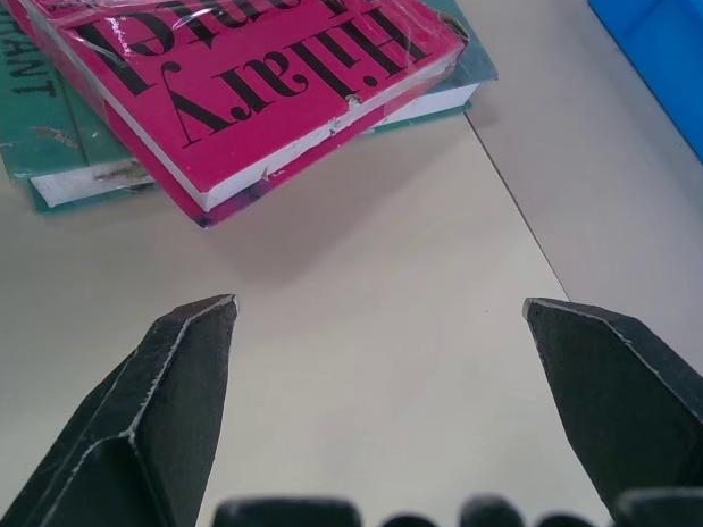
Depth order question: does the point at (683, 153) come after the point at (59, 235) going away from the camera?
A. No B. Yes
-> B. Yes
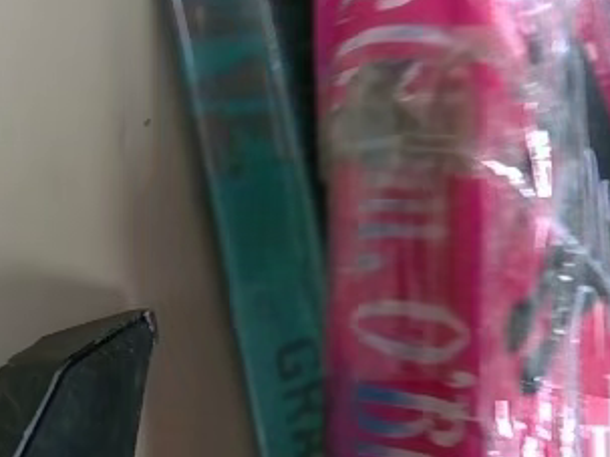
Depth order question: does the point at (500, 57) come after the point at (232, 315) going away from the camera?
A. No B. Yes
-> A. No
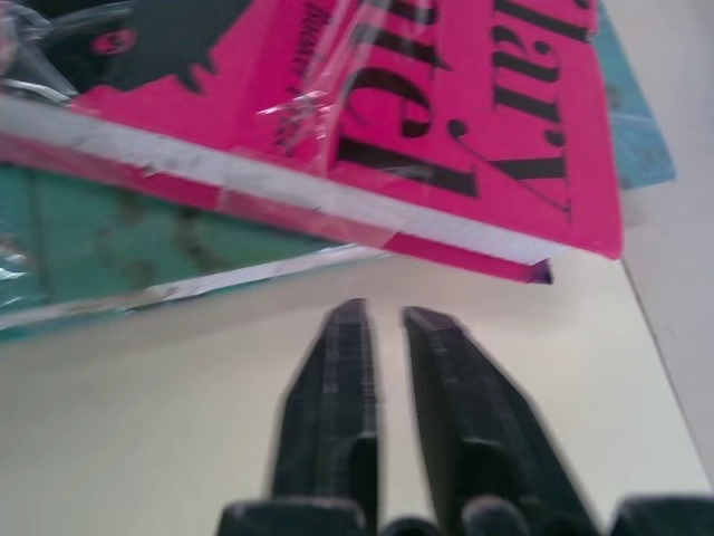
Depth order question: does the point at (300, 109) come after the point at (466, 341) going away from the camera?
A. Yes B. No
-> A. Yes
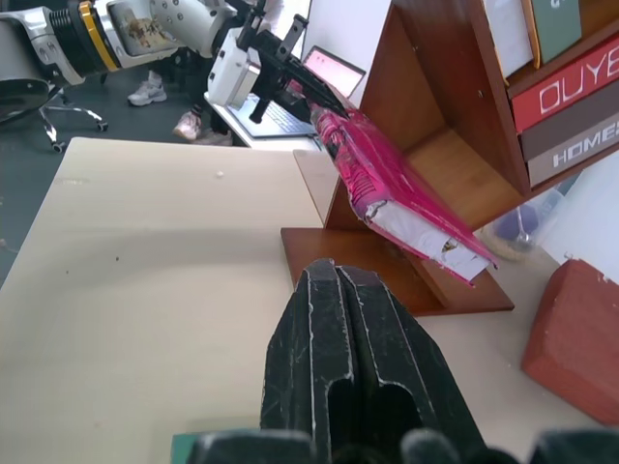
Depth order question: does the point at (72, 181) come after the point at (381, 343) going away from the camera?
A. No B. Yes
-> B. Yes
